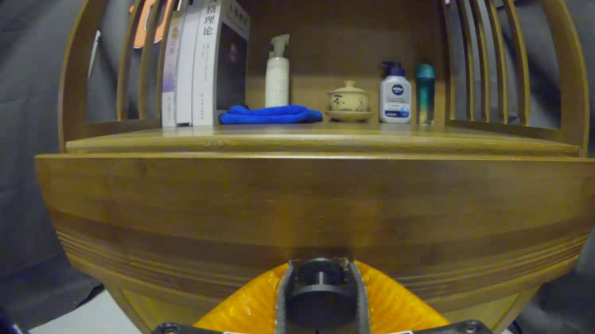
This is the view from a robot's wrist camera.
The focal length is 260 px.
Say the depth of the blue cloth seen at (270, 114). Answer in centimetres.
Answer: 38
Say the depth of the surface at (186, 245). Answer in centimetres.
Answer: 17
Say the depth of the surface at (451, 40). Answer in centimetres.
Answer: 39
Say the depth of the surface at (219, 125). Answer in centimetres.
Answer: 38
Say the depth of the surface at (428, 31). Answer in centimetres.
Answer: 42
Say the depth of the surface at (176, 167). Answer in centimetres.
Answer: 17
